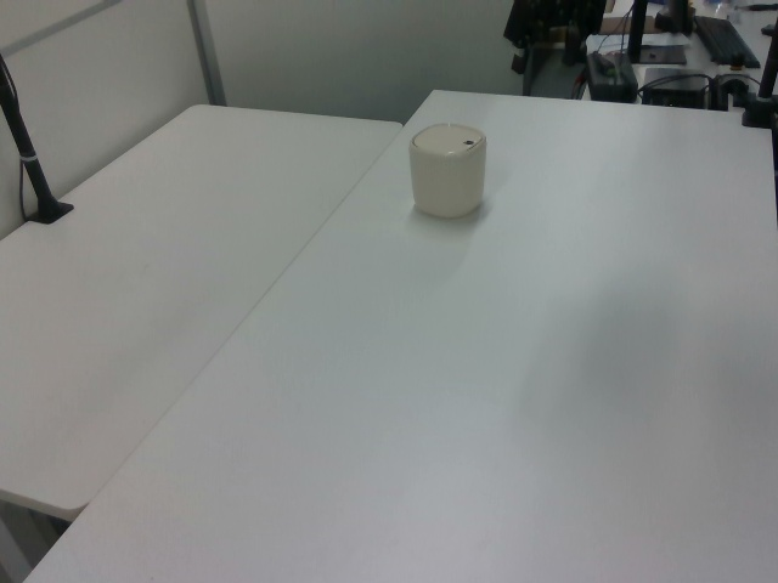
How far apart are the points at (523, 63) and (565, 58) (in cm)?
9.4
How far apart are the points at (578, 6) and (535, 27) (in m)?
0.062
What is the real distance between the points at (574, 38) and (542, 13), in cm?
9.2
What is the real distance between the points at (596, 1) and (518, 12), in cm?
12.5
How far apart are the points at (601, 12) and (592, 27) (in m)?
0.021
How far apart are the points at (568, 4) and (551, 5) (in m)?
0.029
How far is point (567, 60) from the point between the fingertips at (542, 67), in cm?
4.4
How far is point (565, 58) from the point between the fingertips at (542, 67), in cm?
4.4
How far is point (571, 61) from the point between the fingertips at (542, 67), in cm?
4.5
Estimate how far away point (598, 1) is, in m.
1.004
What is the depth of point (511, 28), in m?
0.982
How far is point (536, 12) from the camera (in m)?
0.983
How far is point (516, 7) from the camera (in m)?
0.964
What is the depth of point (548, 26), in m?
0.979
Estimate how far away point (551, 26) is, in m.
0.981
